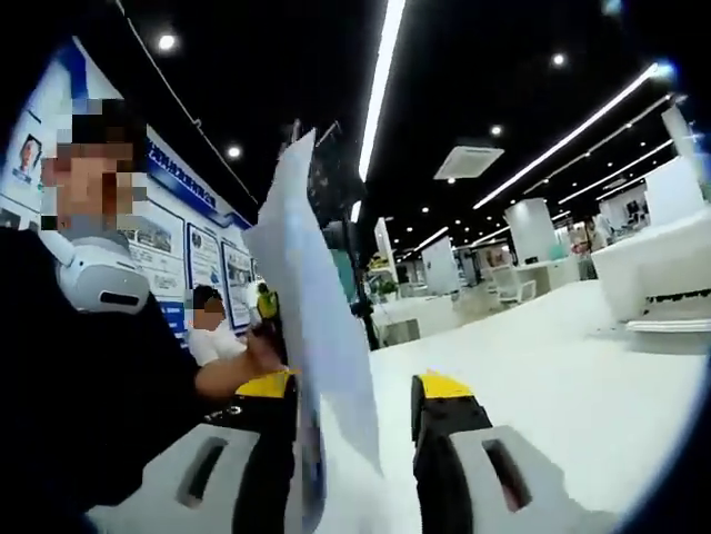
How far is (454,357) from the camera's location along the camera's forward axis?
0.442 metres

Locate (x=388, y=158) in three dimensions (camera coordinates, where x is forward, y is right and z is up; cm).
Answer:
(323.1, 51.4, 169.0)

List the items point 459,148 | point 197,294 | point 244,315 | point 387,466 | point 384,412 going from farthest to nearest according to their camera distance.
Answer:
point 244,315 > point 459,148 > point 197,294 > point 384,412 > point 387,466

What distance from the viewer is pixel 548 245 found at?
423.9 centimetres

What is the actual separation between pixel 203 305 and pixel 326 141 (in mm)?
1193

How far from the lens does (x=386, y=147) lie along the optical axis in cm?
294.9

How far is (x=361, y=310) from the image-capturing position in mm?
1027

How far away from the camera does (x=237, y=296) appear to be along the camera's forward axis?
277.3 centimetres

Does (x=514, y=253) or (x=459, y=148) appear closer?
(x=459, y=148)

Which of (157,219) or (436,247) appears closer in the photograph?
(157,219)

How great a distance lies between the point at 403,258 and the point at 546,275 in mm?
3009

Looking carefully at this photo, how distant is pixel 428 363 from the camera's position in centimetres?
45.3

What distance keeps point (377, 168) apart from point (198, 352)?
3413 millimetres

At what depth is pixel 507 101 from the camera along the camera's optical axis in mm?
1910

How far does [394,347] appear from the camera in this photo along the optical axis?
656 mm

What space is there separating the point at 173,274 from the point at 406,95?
2.874m

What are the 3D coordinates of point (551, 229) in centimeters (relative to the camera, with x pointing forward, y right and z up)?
(423.9, 493.2, 101.8)

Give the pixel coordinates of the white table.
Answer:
(578, 378)
